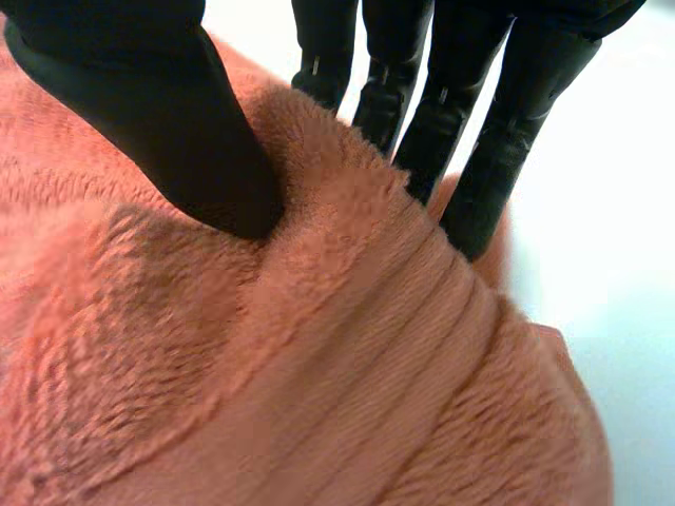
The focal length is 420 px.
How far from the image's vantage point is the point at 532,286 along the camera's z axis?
0.367 meters

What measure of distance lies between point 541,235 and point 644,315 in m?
0.106

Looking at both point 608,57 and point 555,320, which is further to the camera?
point 608,57

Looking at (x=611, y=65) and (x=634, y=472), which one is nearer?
(x=634, y=472)

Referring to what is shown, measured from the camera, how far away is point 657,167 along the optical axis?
1.372 feet

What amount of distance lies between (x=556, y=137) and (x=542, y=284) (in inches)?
6.89

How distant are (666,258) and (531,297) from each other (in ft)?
0.444

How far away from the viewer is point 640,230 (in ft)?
1.273

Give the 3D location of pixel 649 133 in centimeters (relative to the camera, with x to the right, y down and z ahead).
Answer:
(33.6, -12.4, 43.8)

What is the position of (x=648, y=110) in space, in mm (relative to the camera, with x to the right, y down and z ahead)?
(346, -153, 452)

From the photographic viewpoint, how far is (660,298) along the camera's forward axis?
0.358 m

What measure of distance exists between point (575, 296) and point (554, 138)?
0.179 m

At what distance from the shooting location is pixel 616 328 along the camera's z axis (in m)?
0.347

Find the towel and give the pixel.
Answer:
(316, 380)

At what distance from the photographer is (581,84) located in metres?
0.471

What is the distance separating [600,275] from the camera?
0.369 meters

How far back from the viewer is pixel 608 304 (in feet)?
1.171

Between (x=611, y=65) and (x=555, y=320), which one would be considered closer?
(x=555, y=320)
